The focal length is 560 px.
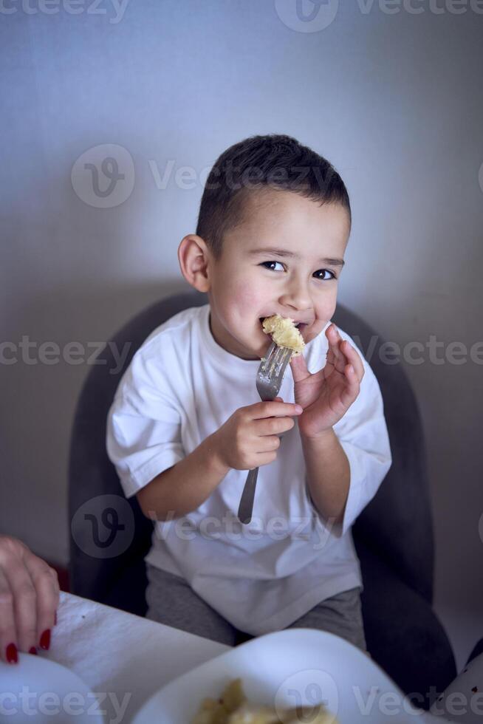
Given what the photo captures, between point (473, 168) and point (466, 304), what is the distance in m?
0.21

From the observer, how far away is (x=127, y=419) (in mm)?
914

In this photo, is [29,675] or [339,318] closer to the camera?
[29,675]

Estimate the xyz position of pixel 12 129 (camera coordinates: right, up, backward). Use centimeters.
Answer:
(-46, 47, -112)

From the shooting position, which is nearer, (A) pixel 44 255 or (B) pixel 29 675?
(B) pixel 29 675

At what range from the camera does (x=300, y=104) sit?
2.75 feet

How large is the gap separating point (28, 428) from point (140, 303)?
0.52 m

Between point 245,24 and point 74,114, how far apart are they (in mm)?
391

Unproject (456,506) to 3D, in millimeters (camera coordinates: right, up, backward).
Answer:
(409, -275, -1059)

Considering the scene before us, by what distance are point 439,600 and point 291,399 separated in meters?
0.60

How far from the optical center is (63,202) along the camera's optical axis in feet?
3.78

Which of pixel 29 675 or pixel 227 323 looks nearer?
pixel 29 675

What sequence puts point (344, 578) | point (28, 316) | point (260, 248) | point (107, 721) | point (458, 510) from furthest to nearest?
point (28, 316)
point (458, 510)
point (344, 578)
point (260, 248)
point (107, 721)

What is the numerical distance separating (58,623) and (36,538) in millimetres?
1016

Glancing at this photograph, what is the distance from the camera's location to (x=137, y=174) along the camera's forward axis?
1.04 meters

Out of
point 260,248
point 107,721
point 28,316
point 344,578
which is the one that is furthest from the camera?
point 28,316

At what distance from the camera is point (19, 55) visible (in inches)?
41.3

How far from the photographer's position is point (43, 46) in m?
1.03

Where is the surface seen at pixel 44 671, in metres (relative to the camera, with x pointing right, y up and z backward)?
(-0.19, -0.29, -0.53)

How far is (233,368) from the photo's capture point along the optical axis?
0.89m

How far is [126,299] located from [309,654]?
836 mm

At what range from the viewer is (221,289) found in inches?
30.1

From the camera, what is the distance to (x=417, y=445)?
96 centimetres
